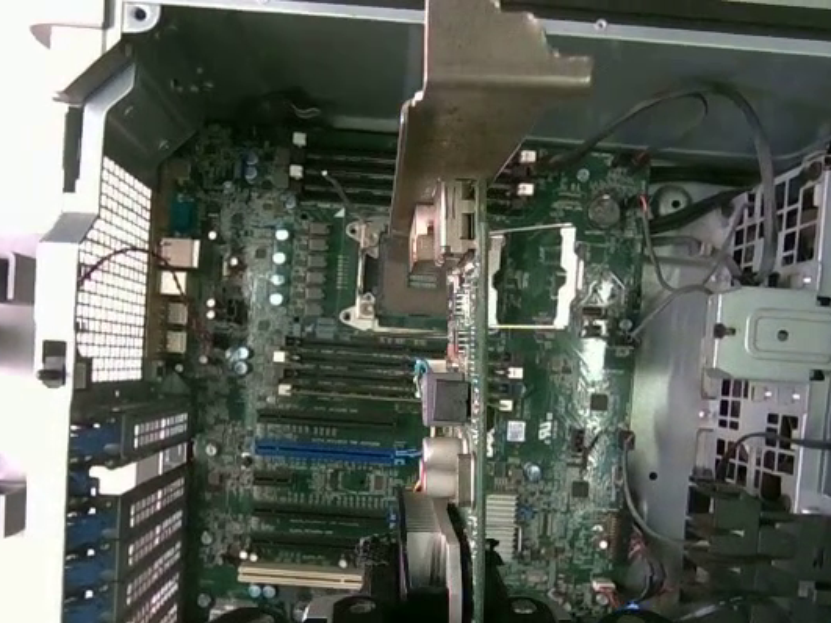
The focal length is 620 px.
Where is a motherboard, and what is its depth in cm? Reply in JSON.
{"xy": [304, 332], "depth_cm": 39.8}
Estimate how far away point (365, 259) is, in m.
0.396
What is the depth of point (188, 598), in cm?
40.4
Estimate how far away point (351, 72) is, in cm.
31.7
